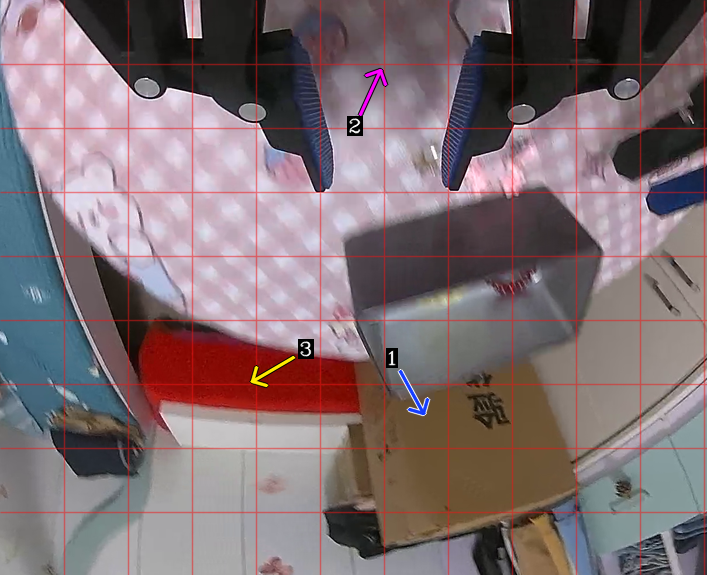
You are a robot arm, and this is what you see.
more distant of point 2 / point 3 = point 3
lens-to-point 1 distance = 80 centimeters
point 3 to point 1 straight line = 61 centimeters
